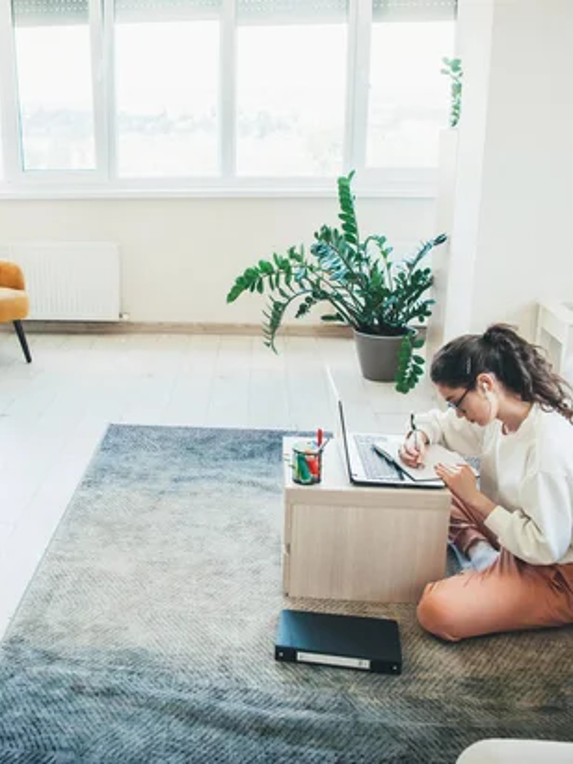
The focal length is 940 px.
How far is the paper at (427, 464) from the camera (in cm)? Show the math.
Edge pixels: (371, 445), (469, 464)
Real span ≈ 29.7 cm
Apparent span = sqrt((469 - 371)^2 + (464 - 445)^2) = 100 px
Depth = focal length * real span / apparent span = 940 * 29.7 / 100 = 279.2 cm
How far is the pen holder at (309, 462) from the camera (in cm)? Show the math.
Edge pixels: (307, 439), (307, 485)
Real span ≈ 13.0 cm
Apparent span = 485 - 439 = 46 px
Depth = focal length * real span / apparent span = 940 * 13.0 / 46 = 265.7 cm
